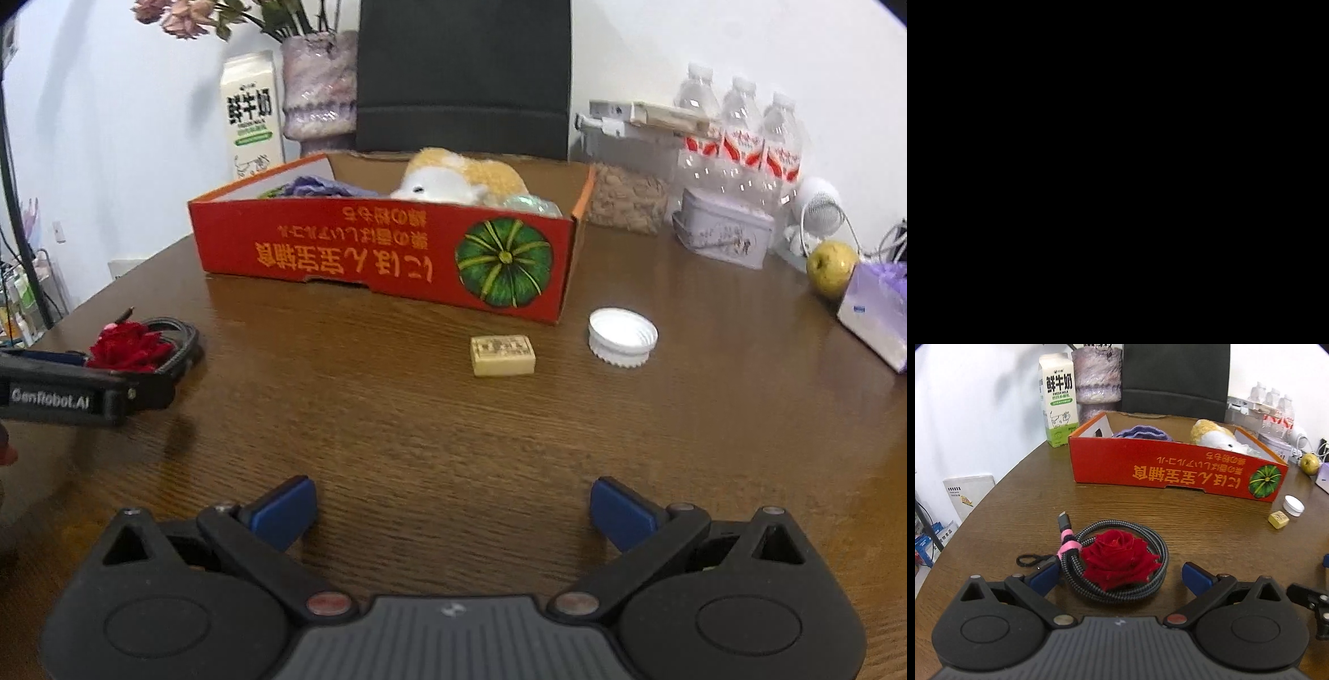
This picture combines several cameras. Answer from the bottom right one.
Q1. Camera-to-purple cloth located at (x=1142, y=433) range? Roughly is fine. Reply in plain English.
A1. The purple cloth located at (x=1142, y=433) is at a depth of 27 centimetres.

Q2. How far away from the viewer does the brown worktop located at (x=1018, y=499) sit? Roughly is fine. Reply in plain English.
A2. Measured from the camera, the brown worktop located at (x=1018, y=499) is 25 centimetres away.

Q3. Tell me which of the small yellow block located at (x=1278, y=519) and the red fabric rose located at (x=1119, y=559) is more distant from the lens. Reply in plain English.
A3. In this photo, of the small yellow block located at (x=1278, y=519) and the red fabric rose located at (x=1119, y=559), the more distant one is the small yellow block.

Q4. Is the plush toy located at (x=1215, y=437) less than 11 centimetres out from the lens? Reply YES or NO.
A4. NO

